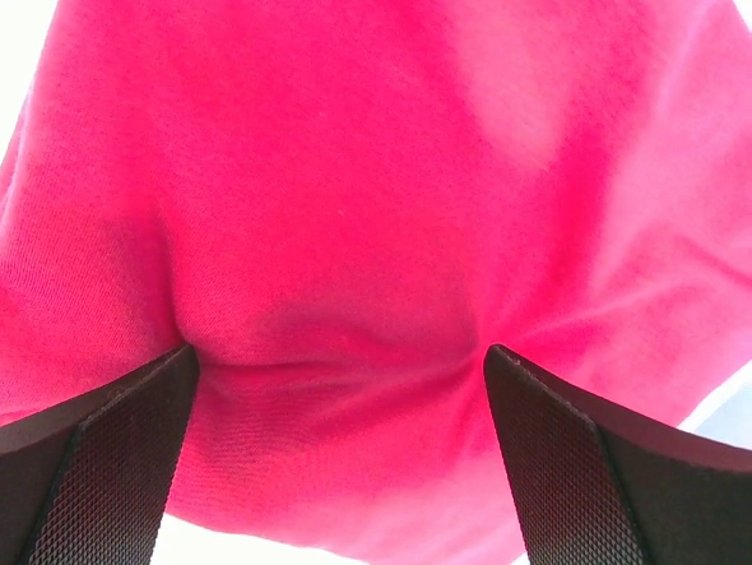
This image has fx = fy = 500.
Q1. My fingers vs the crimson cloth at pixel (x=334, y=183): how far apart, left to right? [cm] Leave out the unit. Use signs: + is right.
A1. -0.1

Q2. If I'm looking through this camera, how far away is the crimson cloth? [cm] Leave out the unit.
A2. 12.1

